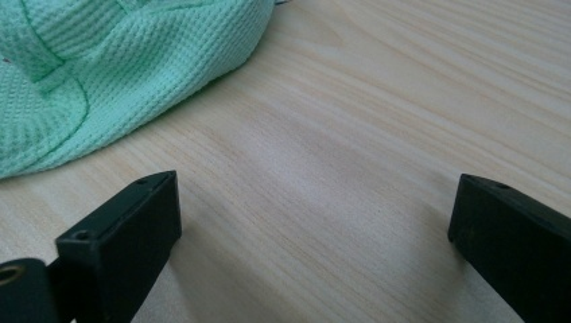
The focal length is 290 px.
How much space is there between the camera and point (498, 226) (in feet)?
0.22

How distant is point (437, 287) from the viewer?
9.1 centimetres

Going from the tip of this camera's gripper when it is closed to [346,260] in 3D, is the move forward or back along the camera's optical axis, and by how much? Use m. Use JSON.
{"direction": "back", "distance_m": 0.018}

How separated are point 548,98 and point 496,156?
1.68 inches

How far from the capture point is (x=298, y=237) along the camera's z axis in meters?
0.10

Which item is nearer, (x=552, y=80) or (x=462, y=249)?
(x=462, y=249)

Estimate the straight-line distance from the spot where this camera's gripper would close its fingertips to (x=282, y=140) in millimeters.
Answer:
18

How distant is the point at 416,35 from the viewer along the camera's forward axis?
0.14 m

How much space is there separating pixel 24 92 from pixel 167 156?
72mm

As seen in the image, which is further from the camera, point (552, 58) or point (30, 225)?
point (552, 58)

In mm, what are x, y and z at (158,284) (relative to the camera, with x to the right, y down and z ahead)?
(-40, 39, 91)

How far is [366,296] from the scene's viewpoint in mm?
90

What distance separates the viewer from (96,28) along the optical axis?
0.363 feet

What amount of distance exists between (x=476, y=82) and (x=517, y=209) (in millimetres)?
89

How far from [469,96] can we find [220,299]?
5.03 inches

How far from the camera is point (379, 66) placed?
0.13 m

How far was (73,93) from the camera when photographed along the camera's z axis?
120 mm

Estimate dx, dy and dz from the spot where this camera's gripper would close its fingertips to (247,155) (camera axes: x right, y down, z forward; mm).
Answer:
(-23, -9, 0)

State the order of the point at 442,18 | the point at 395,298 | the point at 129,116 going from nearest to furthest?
the point at 395,298 → the point at 129,116 → the point at 442,18

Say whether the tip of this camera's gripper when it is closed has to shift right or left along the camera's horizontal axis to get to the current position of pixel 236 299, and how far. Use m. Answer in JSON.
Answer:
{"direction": "left", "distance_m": 0.024}

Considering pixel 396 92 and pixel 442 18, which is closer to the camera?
pixel 396 92

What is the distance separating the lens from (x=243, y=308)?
0.290 ft

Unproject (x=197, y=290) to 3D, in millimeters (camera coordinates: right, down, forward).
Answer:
(-27, 40, 91)

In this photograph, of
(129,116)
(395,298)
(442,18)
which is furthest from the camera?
(442,18)

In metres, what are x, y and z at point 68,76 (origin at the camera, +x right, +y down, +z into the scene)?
(-0.088, -0.035, 0.118)

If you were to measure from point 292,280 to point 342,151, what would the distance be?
0.05 metres

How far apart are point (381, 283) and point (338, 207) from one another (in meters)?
0.03
